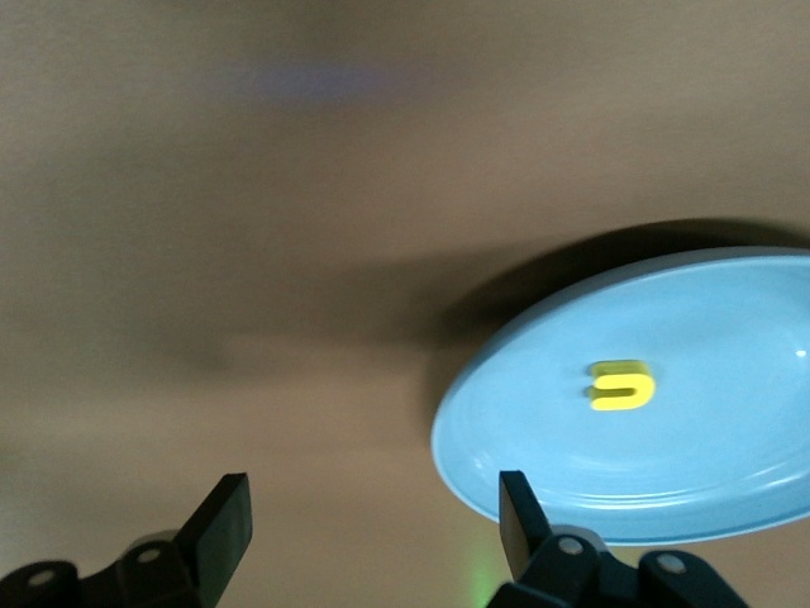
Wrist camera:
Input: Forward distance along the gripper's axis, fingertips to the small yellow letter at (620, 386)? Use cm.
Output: 3.6 centimetres from the fingertips.
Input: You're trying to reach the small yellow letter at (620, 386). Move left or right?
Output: My answer: right.
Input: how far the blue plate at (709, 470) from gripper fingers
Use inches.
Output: Looks like 7.1 inches.
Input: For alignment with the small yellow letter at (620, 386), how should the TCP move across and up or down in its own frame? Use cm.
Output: You'd move 9.7 centimetres to the right and 2.3 centimetres up.
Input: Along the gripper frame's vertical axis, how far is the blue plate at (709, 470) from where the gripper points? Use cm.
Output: In gripper coordinates, the vertical correction needed to align with the blue plate at (709, 470) is 3.1 centimetres down.
